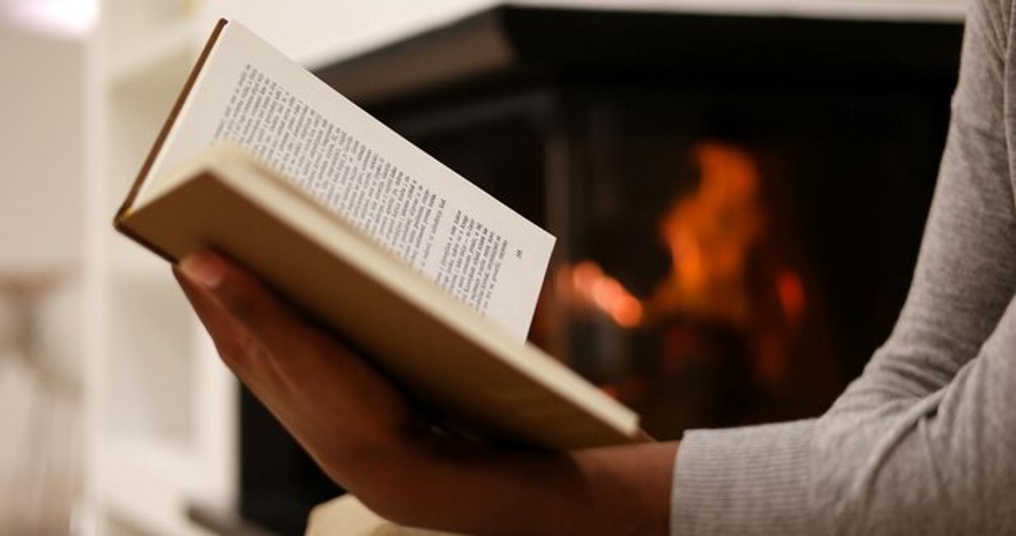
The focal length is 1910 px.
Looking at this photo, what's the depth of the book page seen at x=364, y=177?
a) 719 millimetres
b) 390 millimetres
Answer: a
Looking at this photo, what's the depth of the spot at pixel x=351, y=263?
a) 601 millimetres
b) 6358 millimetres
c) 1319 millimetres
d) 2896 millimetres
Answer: a
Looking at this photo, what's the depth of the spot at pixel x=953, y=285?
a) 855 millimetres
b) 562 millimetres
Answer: a
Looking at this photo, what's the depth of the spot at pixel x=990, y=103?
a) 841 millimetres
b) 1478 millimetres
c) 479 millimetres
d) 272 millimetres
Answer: a
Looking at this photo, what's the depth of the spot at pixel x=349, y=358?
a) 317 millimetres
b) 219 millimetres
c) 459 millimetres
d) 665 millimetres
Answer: d
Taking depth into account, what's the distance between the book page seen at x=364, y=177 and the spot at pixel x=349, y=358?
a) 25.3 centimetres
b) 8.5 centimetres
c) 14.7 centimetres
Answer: b
